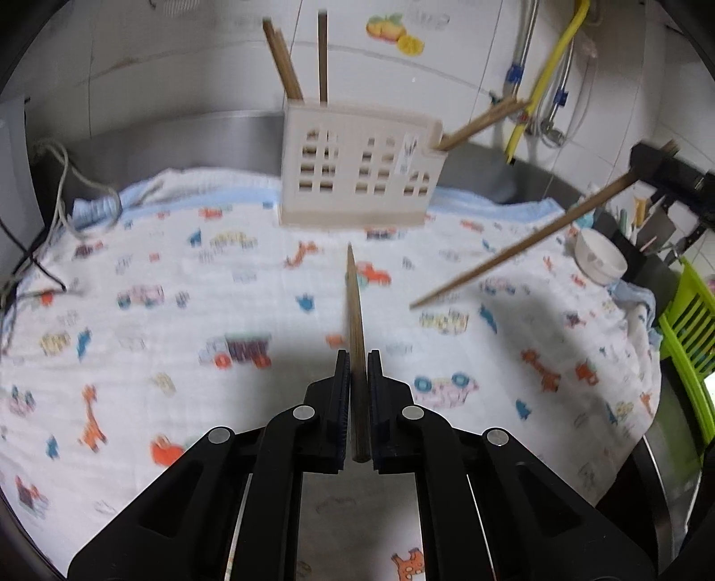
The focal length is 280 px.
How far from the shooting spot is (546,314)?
0.278m

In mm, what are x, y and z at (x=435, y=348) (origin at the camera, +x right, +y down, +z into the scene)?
(61, 48, 214)

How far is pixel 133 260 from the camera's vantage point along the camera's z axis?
0.700 feet

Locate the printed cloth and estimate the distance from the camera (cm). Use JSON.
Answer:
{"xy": [178, 313], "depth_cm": 18.6}

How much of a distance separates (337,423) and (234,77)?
0.417 meters

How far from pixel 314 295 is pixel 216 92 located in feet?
1.066

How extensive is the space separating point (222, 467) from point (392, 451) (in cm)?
4.6

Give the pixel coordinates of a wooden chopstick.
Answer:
[355, 322]

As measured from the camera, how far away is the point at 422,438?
6.8 centimetres

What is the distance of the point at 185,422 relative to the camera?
131mm

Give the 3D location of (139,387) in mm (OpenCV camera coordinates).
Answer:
(-151, 67, 134)

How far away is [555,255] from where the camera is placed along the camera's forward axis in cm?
40.3

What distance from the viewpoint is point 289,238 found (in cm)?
28.4

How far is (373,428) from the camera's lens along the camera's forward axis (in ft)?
0.249

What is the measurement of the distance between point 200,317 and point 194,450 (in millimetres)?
157

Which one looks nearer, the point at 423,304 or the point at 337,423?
the point at 337,423

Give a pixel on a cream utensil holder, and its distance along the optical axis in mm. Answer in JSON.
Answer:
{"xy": [361, 173], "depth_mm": 277}

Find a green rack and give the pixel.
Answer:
(688, 326)

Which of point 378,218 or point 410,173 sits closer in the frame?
point 410,173

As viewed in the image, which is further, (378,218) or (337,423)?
(378,218)

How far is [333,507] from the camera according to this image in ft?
0.382

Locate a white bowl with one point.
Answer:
[598,264]
